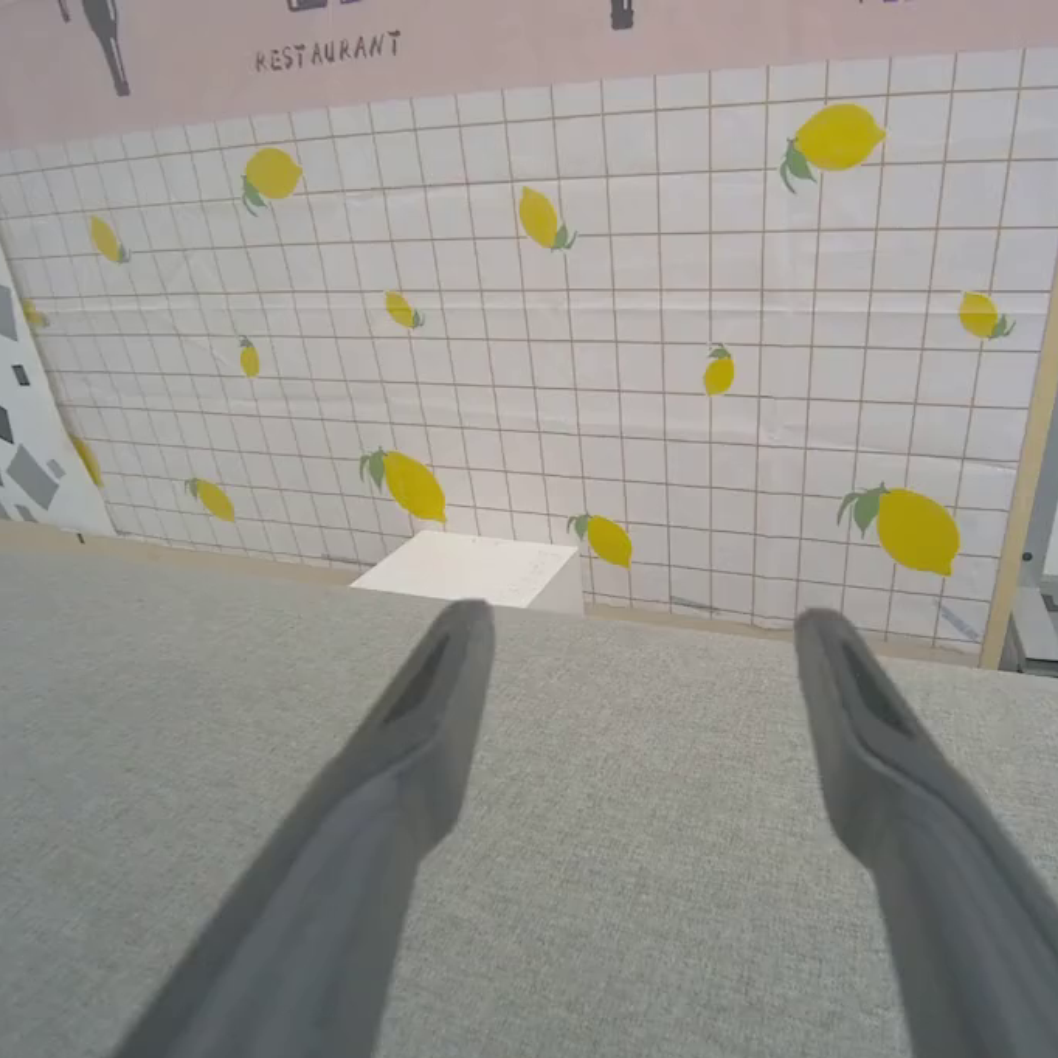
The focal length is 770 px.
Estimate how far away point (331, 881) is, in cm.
6.9
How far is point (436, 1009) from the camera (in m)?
0.18
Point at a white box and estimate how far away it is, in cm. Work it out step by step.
Position in the image: (450, 568)
Edge pixels: (385, 558), (581, 581)
Size in pixels = √((581 − 385)² + (581 − 558)²) = 197 px
Physical size ≈ 23.8 cm
Distance from the camera = focal length × physical size / size in pixels = 770 × 23.8 / 197 = 93.0 cm
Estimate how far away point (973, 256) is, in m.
0.65
